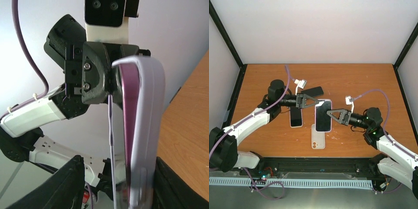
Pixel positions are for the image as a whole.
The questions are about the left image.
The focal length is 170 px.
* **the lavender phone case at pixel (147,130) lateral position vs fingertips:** right 0.5 in
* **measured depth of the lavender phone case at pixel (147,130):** 2.7 in
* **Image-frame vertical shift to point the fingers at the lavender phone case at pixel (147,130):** up
